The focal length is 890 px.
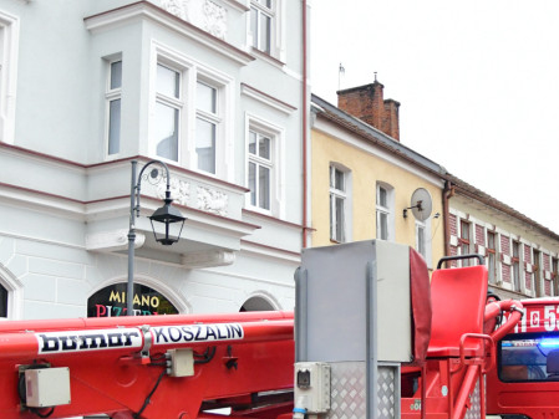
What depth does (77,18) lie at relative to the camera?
15.0 m

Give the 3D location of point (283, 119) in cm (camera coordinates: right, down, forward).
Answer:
(10, -189, 1915)

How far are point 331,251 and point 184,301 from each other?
35.9ft

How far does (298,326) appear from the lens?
512cm

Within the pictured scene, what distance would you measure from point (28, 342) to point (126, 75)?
10821 mm

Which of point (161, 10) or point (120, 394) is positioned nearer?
point (120, 394)

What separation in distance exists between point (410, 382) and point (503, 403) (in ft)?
5.88

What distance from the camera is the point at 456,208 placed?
2746cm

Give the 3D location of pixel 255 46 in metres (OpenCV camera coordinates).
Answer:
(-0.47, -3.40, 19.04)

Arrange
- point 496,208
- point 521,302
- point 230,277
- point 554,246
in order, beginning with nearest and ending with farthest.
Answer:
point 521,302 → point 230,277 → point 496,208 → point 554,246

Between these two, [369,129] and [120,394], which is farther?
[369,129]

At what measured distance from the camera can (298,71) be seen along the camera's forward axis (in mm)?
19816

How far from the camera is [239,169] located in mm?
17404

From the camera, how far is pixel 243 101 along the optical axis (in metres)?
17.9

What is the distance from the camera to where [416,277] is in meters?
5.30

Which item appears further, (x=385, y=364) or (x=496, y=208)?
(x=496, y=208)

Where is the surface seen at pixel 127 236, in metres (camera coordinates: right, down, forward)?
(-2.19, 0.41, 13.20)

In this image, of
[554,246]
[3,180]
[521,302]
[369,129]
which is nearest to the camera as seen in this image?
[521,302]

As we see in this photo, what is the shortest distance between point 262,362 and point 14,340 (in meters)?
1.69

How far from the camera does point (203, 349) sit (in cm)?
500

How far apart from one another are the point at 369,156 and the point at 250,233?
23.9ft

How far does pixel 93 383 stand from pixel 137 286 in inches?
426

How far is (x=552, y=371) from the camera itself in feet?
23.3
